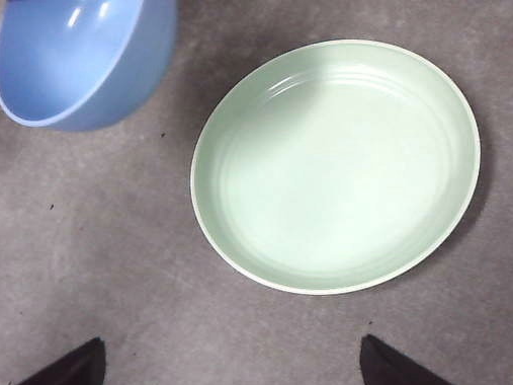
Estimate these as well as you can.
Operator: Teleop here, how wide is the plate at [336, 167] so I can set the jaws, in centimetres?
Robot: About 19.8 centimetres.
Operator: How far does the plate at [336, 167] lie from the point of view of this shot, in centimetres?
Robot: I'd estimate 34.0 centimetres.
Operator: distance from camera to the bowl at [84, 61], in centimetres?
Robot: The camera is 33.2 centimetres from the bowl at [84, 61].
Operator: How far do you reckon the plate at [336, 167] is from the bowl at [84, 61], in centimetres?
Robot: It comes to 20.0 centimetres.
